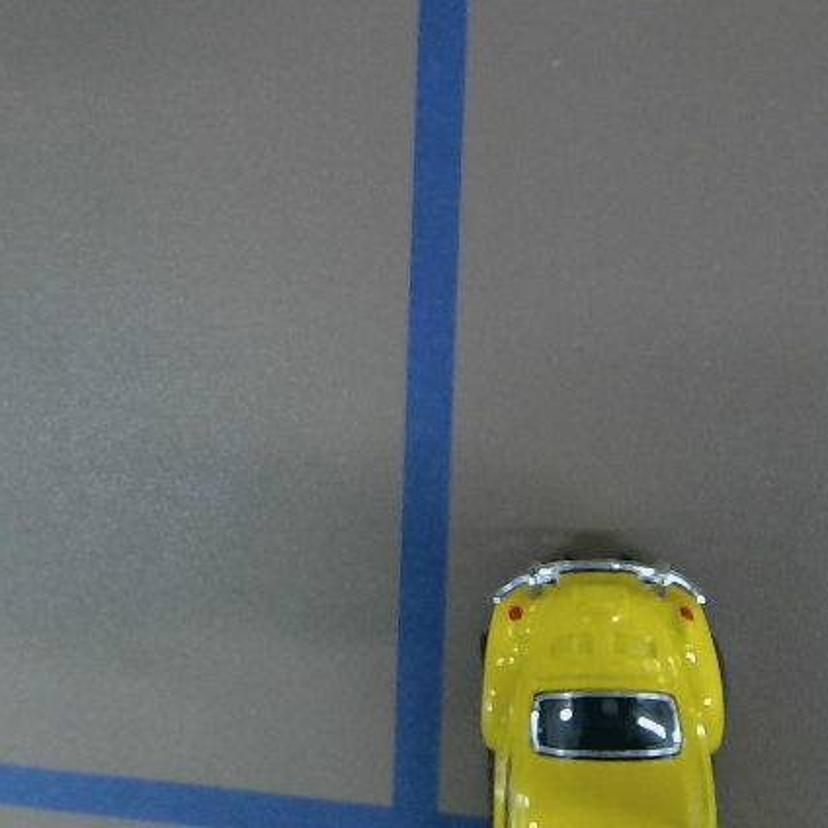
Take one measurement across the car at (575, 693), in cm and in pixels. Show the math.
True span ≈ 4.5 cm
Endpoints: (483, 693), (723, 693)
Span in the image = 723 − 483 = 240 px
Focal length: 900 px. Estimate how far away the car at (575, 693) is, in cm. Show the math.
Depth = focal length × true span ÷ span in the image = 900 × 4.5 ÷ 240 = 16.9 cm
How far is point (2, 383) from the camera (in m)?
0.202
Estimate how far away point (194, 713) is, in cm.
20.5
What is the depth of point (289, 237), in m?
0.192
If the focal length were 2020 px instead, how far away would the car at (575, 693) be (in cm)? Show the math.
Depth = focal length × true span ÷ span in the image = 2020 × 4.5 ÷ 240 = 37.9 cm
